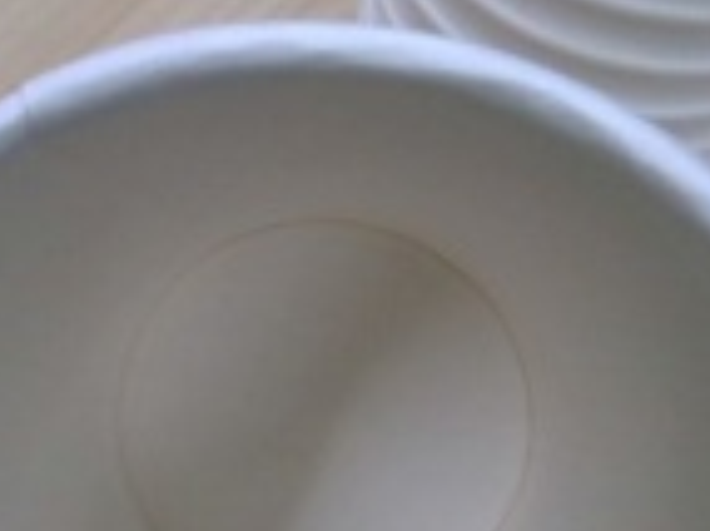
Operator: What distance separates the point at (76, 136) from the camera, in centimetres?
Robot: 7.0cm
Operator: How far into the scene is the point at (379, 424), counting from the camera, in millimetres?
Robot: 110mm
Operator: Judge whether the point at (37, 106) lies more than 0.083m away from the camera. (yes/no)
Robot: No
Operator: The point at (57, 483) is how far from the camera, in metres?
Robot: 0.096m
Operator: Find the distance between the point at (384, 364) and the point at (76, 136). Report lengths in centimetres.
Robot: 4.7cm
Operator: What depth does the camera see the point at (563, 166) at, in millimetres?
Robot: 74mm
